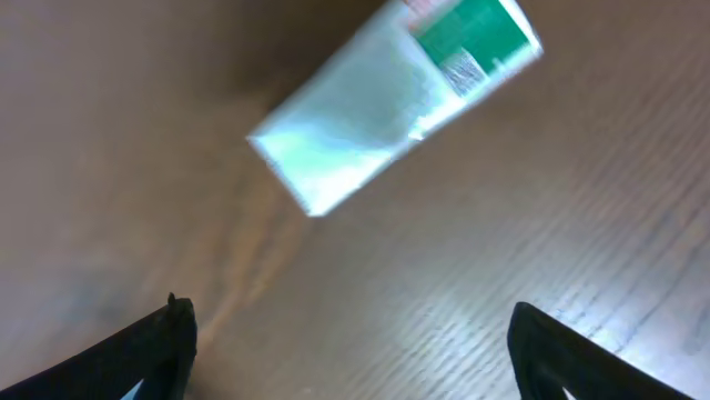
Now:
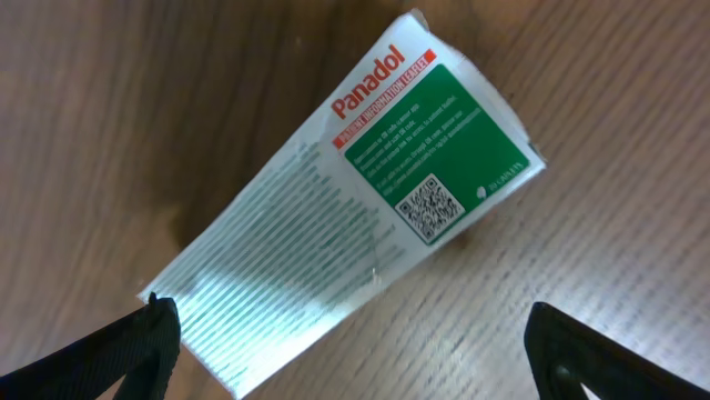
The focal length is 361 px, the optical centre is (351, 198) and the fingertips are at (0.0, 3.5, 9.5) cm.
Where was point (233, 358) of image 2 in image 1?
[310, 179]
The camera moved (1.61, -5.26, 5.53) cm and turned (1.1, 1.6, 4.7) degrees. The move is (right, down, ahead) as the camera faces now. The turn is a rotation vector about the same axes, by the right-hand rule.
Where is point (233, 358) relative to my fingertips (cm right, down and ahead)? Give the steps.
Same point in image 1: (310, 179)
Lens distortion: small
Corrected for the turn = (310, 179) rotated by (-1.1, -1.6, -4.7) degrees = (299, 190)
Shift in y = 190 − 358 = -168 px
Pixels from centre = 190 − 198 = -8 px
Depth = (focal length × move down − pixels from centre × move ahead) / shift = (361 × (-5.26) − (-8) × 5.53) / (-168) = (-1898.86 − (-44.24)) / (-168) = -1854.62 / (-168) = 11.0 cm
Right of the camera = (x − centre x) × depth / focal length = (233 − 351) × 11.0 / 361 = -3.6 cm
Down from the camera = (y − centre y) × depth / focal length = (358 − 198) × 11.0 / 361 = 4.9 cm
Offset = (right, down, depth) − fingertips = (-3.6, 4.9, 11.0) − (0.0, 3.5, 9.5) = (-3.6, 1.4, 1.5) cm
Between the fingers? no
